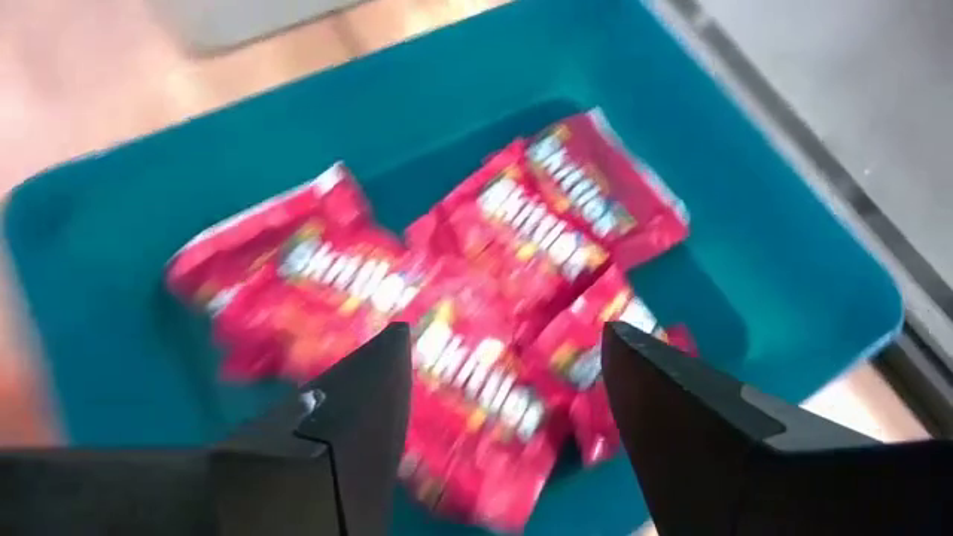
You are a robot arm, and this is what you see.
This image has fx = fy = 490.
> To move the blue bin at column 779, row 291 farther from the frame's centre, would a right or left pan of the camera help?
left
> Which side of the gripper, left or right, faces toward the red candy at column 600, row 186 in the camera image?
right
